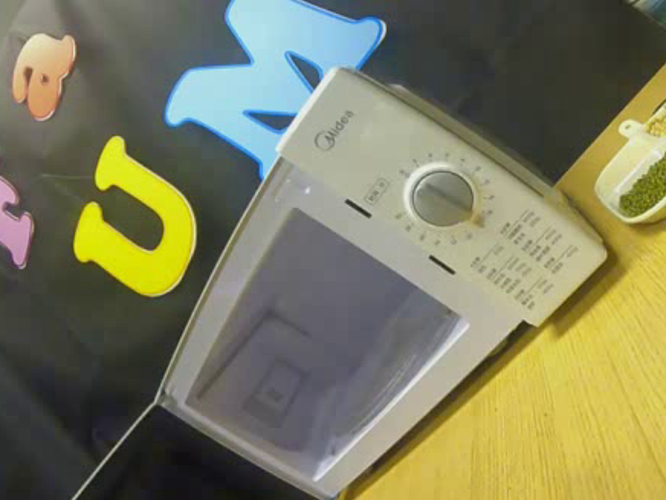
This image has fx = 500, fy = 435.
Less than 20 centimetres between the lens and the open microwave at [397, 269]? no
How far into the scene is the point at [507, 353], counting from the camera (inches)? 13.8 inches
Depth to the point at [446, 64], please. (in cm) 68.5 centimetres
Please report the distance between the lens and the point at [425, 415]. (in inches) 16.0 inches
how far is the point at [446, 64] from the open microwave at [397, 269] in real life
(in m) 0.503 metres
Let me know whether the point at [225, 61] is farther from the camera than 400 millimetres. yes
